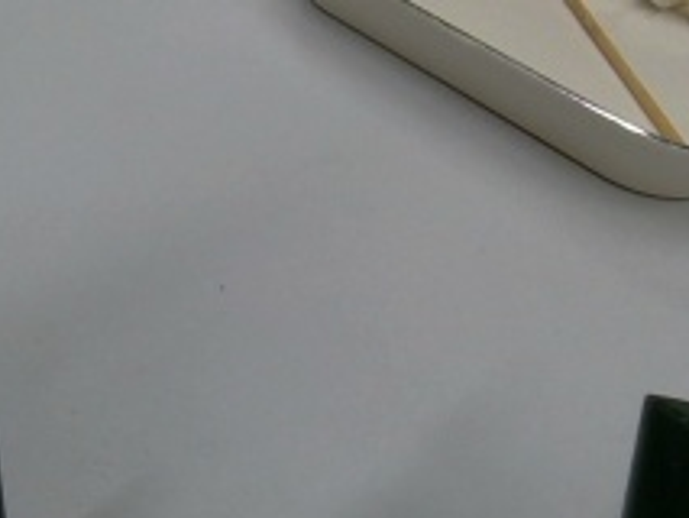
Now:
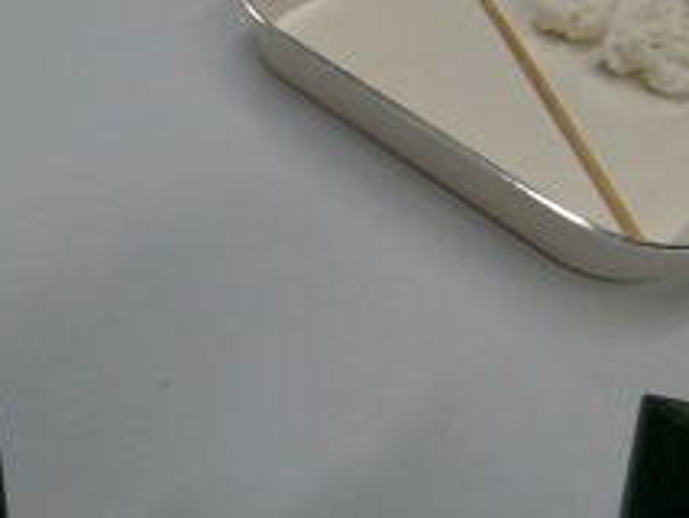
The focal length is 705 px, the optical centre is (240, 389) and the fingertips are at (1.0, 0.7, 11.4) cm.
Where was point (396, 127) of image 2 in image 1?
[444, 48]
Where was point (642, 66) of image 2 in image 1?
[684, 1]
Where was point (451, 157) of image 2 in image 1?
[501, 71]
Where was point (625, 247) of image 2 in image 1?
[681, 153]
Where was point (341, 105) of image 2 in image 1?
[388, 31]
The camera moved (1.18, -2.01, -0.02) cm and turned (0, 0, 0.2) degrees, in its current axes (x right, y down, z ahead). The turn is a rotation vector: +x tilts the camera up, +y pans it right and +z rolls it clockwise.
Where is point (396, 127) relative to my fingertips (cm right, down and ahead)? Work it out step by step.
Same point in image 1: (444, 48)
Lens distortion: small
Without the rotation = (444, 48) rotated by (0, 0, -0.2) degrees = (443, 47)
Shift in y = 47 − 127 = -80 px
Pixels from centre = 47 − 389 = -342 px
Depth = (focal length × move down − pixels from centre × move ahead) ÷ shift = (705 × (-2.01) − (-342) × (-0.02)) ÷ (-80) = (-1417.05 − 6.84) ÷ (-80) = -1423.89 ÷ (-80) = 17.8 cm
Right of the camera = (x − centre x) × depth ÷ focal length = (396 − 240) × 17.8 ÷ 705 = 3.9 cm
Down from the camera = (y − centre y) × depth ÷ focal length = (127 − 389) × 17.8 ÷ 705 = -6.6 cm
From the fingertips = (right, down, depth) − fingertips = (3.9, -6.6, 17.8) − (1.0, 0.7, 11.4) = (2.9, -7.3, 6.4) cm
If I closed now, would that point be between the fingertips? no
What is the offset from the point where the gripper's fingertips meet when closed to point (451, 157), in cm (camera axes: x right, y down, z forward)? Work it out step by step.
Same point in image 1: (501, 71)
Lens distortion: small
Without the rotation = (501, 71) rotated by (0, 0, -0.2) degrees = (500, 70)
Shift in y = 70 − 157 = -87 px
Pixels from centre = 70 − 389 = -319 px
Depth = (focal length × move down − pixels from centre × move ahead) ÷ shift = (705 × (-2.01) − (-319) × (-0.02)) ÷ (-87) = (-1417.05 − 6.38) ÷ (-87) = -1423.43 ÷ (-87) = 16.4 cm
Right of the camera = (x − centre x) × depth ÷ focal length = (451 − 240) × 16.4 ÷ 705 = 4.9 cm
Down from the camera = (y − centre y) × depth ÷ focal length = (157 − 389) × 16.4 ÷ 705 = -5.4 cm
From the fingertips = (right, down, depth) − fingertips = (4.9, -5.4, 16.4) − (1.0, 0.7, 11.4) = (3.9, -6.1, 5.0) cm
If I closed now, would that point be between the fingertips? no
